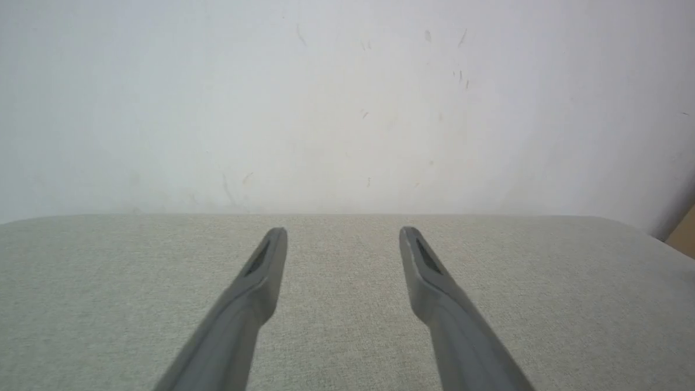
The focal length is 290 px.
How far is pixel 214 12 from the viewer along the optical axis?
383 millimetres

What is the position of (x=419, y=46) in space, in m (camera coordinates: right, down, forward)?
(0.115, -0.240, 0.460)

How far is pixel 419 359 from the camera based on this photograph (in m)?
0.213

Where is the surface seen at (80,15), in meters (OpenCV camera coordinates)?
(-0.340, -0.230, 0.353)

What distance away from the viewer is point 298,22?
410 mm

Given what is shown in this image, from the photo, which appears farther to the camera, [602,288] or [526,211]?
[526,211]

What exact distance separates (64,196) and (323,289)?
48.5 centimetres

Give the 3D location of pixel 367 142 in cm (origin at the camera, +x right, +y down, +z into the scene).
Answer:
(3.5, -9.6, 52.6)

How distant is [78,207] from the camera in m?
0.473

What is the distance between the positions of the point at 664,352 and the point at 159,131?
66.1 cm

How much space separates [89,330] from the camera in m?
0.208

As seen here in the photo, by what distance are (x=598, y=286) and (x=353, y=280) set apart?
289mm

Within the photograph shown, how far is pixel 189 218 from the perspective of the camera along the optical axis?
0.371m

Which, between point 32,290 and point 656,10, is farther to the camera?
point 656,10

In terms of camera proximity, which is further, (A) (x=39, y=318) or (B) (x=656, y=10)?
(B) (x=656, y=10)

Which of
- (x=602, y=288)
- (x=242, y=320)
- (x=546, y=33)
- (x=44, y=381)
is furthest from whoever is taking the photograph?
(x=546, y=33)

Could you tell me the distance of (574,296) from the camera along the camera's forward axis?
0.299 m

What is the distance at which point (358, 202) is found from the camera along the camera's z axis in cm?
58.7

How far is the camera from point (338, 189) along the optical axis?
0.562 m

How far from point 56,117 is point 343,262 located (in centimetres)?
46.1

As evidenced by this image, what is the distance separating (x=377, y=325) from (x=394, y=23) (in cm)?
42.2

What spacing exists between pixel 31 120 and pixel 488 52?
28.14 inches

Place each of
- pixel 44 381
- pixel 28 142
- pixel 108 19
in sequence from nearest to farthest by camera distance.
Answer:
1. pixel 44 381
2. pixel 108 19
3. pixel 28 142
